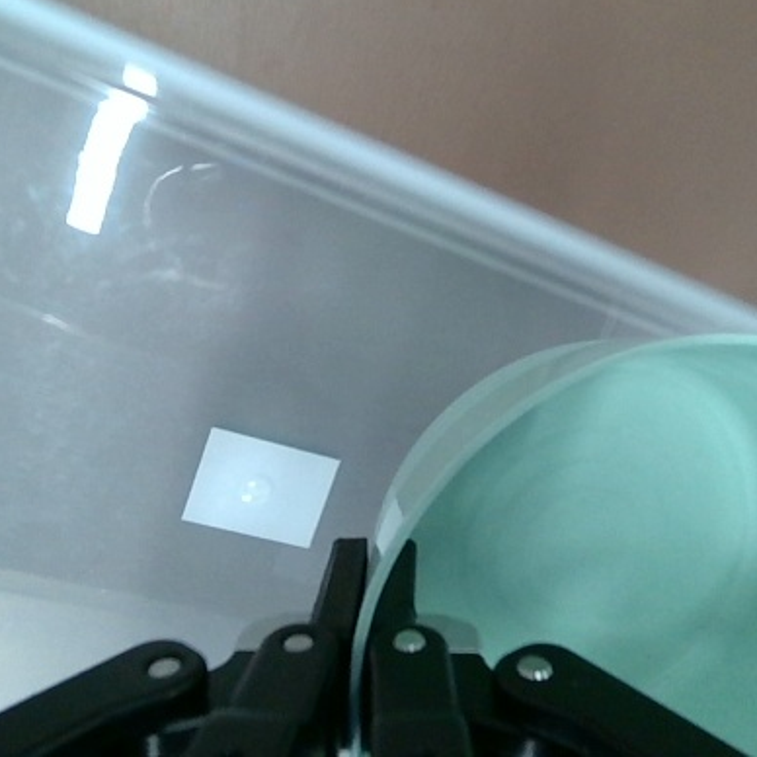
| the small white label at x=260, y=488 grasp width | 1.8 inches |
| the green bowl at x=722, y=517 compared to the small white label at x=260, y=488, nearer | The green bowl |
